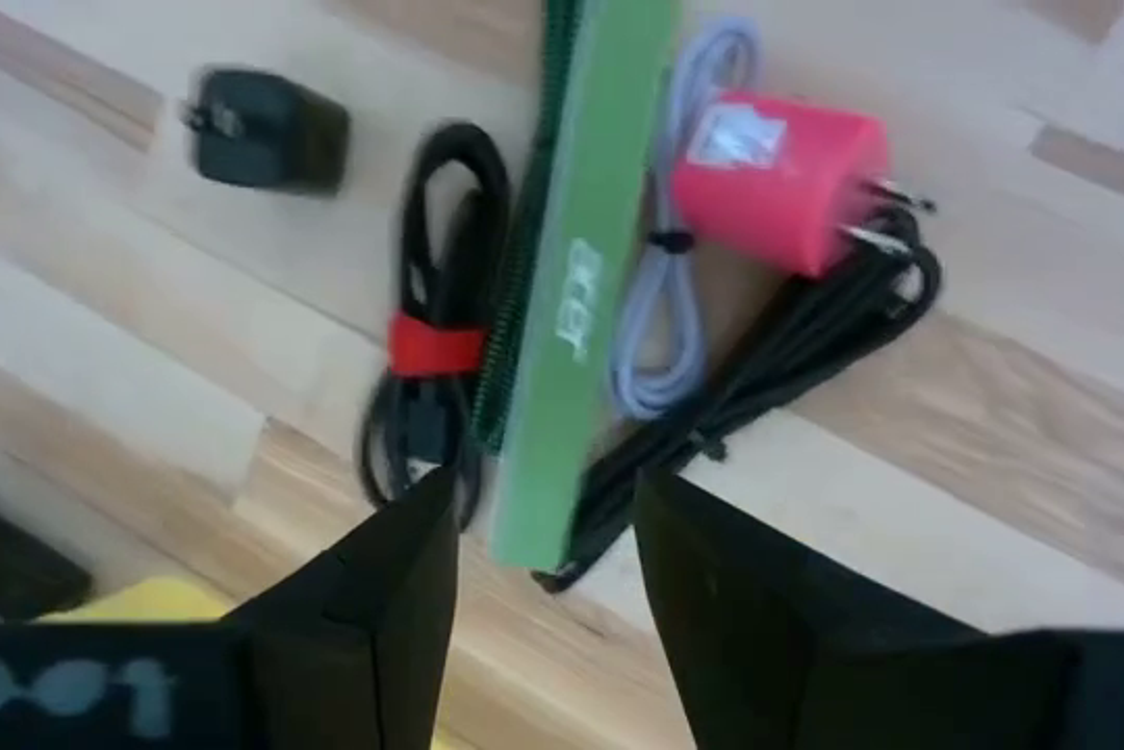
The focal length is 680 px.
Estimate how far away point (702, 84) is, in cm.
16.8
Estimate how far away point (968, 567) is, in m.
0.199
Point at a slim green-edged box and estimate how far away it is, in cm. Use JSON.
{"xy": [563, 271], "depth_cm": 13.0}
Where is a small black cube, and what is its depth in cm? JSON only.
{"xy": [265, 126], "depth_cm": 18.8}
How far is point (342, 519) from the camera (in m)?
0.250
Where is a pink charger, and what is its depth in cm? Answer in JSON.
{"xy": [769, 155], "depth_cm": 15.7}
